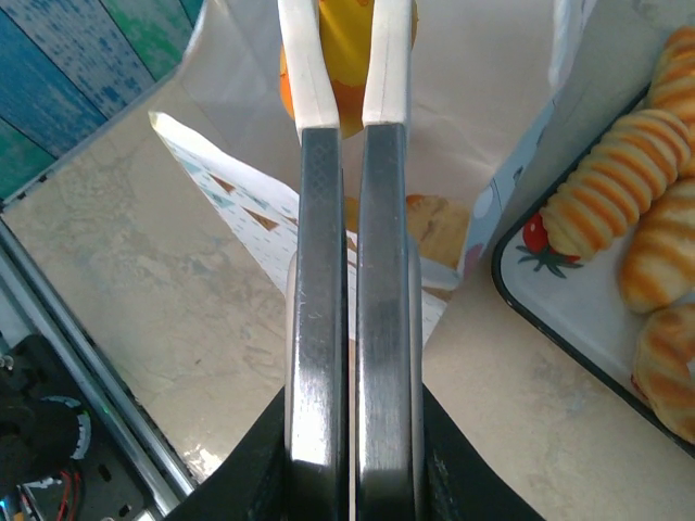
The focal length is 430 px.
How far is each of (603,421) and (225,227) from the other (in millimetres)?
371

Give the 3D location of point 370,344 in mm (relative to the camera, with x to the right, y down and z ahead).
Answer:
(4, 14, 68)

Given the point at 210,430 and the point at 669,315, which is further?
the point at 210,430

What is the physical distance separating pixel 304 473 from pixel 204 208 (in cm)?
40.6

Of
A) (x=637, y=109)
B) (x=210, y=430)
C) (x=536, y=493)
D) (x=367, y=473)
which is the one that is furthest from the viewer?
(x=637, y=109)

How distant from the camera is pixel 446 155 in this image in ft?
1.31

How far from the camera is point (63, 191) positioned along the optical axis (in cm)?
46.4

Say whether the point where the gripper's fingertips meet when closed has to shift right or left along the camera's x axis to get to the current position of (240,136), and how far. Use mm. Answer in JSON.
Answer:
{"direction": "left", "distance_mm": 52}

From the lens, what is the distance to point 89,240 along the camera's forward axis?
43.9cm

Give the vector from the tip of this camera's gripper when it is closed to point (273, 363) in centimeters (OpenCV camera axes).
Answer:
(-6.7, 5.9, 27.7)

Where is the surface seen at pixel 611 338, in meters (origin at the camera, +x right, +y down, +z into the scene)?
(0.217, 0.066, 0.346)

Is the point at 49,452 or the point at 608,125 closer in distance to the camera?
the point at 49,452

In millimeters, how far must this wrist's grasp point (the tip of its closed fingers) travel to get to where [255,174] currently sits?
69

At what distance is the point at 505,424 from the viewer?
33.5 centimetres

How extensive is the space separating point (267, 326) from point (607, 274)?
301 mm

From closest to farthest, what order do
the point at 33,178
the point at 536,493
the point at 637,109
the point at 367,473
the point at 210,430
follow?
the point at 367,473 < the point at 536,493 < the point at 210,430 < the point at 637,109 < the point at 33,178

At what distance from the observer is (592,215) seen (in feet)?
1.12

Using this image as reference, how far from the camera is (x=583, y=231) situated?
1.125ft

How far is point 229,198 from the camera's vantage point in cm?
16.8

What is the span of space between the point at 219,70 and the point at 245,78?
0.060ft

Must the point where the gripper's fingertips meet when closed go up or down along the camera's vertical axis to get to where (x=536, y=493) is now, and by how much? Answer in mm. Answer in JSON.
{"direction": "down", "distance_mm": 144}

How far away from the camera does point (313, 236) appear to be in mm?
76

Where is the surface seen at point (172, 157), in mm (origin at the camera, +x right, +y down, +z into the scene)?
(-192, -109, 463)

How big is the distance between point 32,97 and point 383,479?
58.2 centimetres

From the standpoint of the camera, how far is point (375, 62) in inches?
3.36

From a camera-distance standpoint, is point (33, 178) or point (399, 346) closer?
point (399, 346)

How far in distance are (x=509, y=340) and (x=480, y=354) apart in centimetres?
2.8
